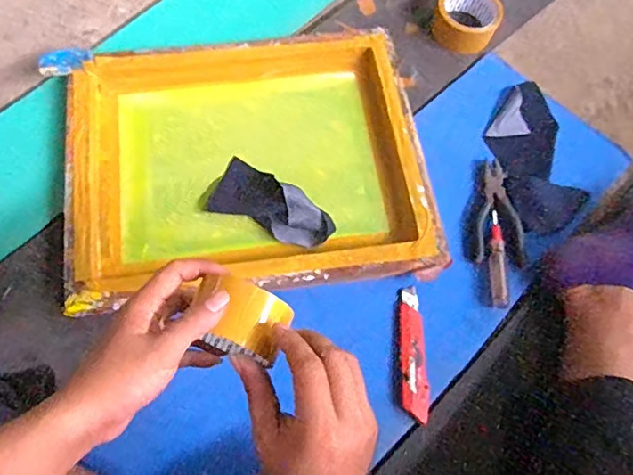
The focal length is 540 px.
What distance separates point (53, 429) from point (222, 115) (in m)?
0.495

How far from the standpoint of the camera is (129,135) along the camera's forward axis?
71.1 centimetres

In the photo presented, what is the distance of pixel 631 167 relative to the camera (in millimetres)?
767

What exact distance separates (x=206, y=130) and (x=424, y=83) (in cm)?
34.8

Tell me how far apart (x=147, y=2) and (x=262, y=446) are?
72.7 centimetres

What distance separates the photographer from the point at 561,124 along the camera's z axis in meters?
0.802

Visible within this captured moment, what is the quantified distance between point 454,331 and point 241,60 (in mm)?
469

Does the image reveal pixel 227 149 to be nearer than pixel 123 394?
No

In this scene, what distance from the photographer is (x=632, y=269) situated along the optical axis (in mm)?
670

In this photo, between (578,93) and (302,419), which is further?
(578,93)

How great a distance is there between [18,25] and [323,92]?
1.595 ft

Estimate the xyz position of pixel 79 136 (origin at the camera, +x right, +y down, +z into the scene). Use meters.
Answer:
(-0.313, -0.133, 0.677)

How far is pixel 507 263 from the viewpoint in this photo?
2.331 ft

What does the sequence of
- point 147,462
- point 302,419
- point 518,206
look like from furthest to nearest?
point 518,206 > point 147,462 > point 302,419

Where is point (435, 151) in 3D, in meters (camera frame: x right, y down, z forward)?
(0.165, -0.123, 0.759)

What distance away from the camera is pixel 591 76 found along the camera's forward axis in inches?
33.26

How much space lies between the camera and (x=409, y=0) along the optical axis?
834 mm

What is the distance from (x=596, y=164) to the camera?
767 millimetres

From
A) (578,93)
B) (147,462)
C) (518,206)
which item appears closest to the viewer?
(147,462)

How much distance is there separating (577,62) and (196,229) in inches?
25.20

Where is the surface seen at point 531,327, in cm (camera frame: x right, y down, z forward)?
(26.0, 10.8, 68.6)

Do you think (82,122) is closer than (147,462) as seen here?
No

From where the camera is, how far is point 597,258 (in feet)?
2.253
